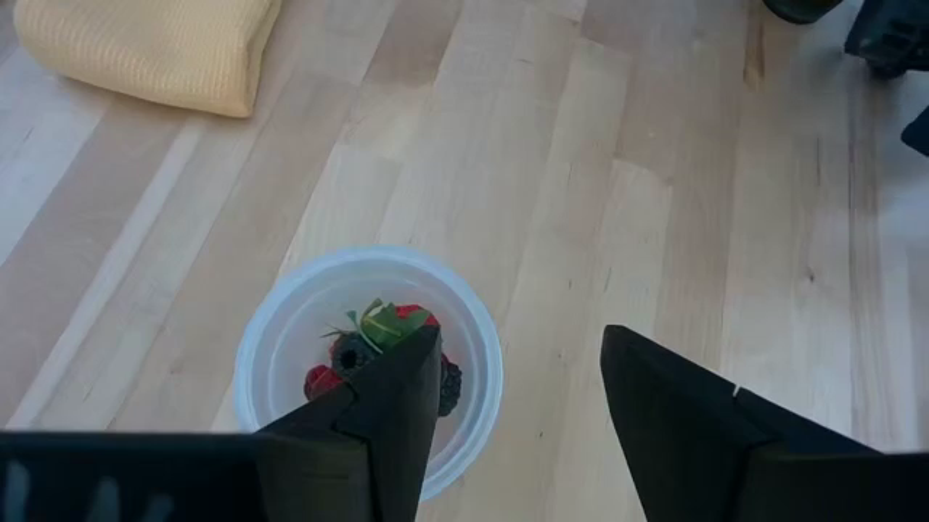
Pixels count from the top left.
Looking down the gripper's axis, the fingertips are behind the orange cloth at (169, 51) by 8.7 in.
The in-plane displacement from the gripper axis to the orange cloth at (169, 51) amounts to 7.8 in to the left and 3.3 in up.
